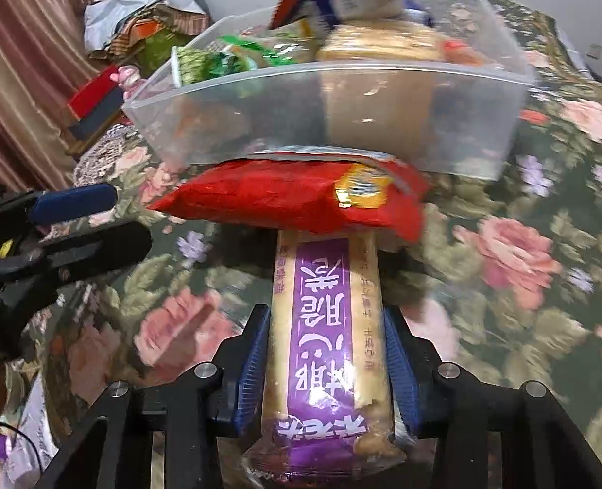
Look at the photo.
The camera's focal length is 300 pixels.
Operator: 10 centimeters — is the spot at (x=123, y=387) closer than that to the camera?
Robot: yes
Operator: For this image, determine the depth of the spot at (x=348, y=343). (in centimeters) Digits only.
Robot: 9
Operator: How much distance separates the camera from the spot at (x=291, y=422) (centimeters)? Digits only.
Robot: 8
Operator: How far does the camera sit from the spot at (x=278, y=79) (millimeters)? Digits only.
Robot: 132
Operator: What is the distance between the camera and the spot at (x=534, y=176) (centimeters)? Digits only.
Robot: 14
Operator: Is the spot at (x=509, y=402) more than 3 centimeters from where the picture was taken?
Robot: yes
